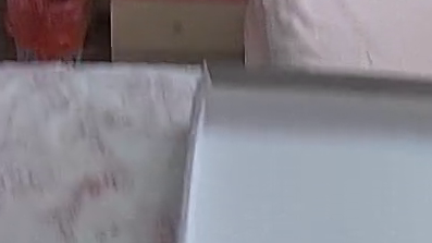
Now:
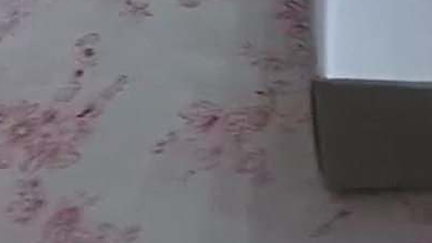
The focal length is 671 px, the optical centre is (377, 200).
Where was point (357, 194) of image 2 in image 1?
out of view
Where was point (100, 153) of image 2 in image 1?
out of view
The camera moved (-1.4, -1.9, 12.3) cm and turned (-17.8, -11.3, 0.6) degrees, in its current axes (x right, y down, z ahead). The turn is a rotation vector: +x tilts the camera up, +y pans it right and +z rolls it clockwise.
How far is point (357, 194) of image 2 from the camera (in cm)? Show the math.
In image 1: out of view, so can't triangulate
Estimated depth: about 15.8 cm
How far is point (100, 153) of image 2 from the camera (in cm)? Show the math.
In image 1: out of view, so can't triangulate
Estimated depth: about 16.5 cm
